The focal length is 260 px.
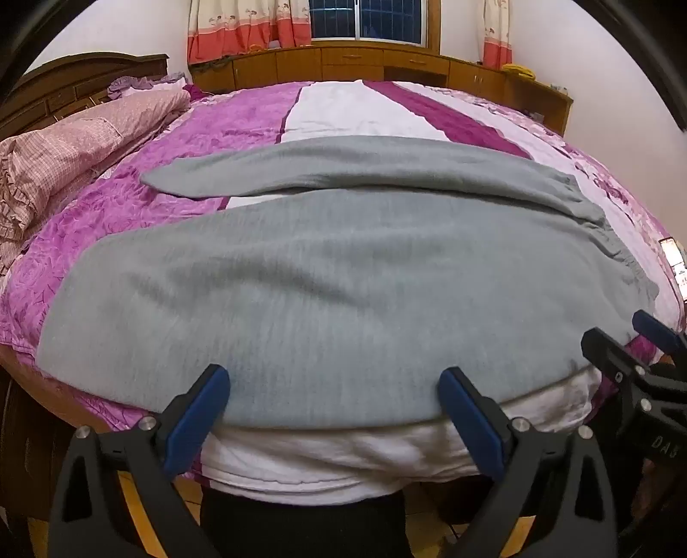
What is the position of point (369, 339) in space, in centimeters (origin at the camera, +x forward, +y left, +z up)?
(12.7, -1.8, -2.3)

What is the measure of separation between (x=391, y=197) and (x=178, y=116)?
3.163ft

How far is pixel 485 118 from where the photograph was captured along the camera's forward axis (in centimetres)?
51.7

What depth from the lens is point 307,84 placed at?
103.0 cm

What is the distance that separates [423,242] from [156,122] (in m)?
0.903

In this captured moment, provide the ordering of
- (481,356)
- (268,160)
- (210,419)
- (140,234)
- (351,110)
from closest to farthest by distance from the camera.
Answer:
(210,419), (481,356), (140,234), (268,160), (351,110)

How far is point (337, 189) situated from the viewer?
210 mm

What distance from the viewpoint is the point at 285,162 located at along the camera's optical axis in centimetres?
28.2

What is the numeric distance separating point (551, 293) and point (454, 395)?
128 millimetres

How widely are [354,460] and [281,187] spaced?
21.1 centimetres

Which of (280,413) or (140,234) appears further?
(140,234)

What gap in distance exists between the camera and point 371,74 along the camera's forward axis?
1.658 m

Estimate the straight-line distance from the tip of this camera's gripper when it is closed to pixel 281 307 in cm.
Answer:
3.9

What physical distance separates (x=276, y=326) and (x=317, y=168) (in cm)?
19.7

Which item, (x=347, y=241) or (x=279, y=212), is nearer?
(x=347, y=241)

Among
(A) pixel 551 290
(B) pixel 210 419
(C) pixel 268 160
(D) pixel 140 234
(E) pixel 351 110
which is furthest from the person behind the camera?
(E) pixel 351 110

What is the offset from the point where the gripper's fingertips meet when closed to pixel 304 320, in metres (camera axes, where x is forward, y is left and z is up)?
(0.003, 0.014, 0.021)

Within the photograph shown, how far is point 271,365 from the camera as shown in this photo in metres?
0.118

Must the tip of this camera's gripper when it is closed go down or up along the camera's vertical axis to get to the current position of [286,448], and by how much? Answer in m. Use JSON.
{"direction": "down", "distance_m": 0.034}

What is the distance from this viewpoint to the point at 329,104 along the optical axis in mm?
542

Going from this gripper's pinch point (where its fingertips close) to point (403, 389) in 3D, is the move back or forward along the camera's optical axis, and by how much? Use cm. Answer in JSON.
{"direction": "back", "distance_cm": 2.0}

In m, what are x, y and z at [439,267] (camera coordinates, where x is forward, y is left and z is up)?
(0.156, -0.068, 0.016)

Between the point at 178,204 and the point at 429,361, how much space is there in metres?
0.253

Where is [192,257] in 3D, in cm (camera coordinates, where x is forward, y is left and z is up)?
(15.9, 9.4, 2.4)

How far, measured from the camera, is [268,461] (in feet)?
0.327

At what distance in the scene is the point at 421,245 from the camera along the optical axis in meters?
0.167

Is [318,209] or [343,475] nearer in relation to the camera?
[343,475]
